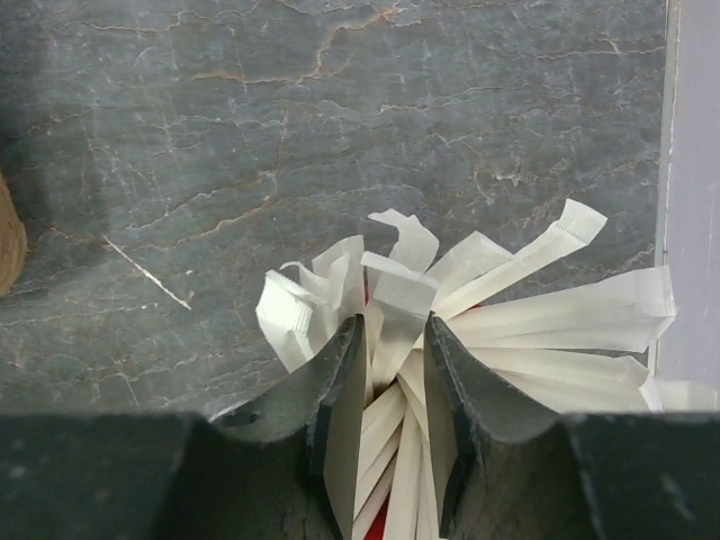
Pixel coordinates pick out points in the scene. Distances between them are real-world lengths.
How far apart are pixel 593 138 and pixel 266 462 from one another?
388mm

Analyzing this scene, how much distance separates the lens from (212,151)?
32.5 centimetres

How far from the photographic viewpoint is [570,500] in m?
0.031

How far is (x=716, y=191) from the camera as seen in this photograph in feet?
1.203

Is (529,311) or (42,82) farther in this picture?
(42,82)

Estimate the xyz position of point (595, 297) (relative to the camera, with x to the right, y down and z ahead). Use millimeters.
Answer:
(75, 9, 148)

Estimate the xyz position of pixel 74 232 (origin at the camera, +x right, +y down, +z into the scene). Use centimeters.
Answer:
(-17.5, -2.3, 31.4)

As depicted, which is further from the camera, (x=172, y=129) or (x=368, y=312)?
(x=172, y=129)

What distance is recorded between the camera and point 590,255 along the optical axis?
36.3 cm

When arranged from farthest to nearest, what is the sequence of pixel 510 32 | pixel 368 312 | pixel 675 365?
1. pixel 675 365
2. pixel 510 32
3. pixel 368 312

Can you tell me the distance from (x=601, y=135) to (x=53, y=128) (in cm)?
37.9

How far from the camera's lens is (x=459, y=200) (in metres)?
0.348

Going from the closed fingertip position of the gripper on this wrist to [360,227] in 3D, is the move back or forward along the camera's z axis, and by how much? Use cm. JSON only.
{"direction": "forward", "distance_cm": 18.9}

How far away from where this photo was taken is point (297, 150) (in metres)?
0.332

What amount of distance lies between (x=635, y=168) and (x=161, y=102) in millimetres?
349

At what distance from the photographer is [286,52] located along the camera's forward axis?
331 millimetres

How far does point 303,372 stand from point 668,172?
1.311 feet

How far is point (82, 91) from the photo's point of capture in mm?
314

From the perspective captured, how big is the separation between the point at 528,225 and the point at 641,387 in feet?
0.749

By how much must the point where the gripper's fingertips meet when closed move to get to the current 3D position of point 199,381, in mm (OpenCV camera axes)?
(-114, 56, 175)

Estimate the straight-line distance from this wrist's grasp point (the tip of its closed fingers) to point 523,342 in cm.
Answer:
5.6

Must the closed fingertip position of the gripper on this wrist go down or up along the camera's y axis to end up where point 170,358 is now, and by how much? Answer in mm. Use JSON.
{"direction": "down", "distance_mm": 40}

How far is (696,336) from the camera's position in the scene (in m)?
0.377

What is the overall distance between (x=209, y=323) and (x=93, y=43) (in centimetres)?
18.9

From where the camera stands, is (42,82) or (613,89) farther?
(613,89)

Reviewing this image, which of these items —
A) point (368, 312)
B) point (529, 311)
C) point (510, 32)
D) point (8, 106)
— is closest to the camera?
point (368, 312)

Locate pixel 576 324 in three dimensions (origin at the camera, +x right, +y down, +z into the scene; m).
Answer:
(0.072, 0.018, 0.155)
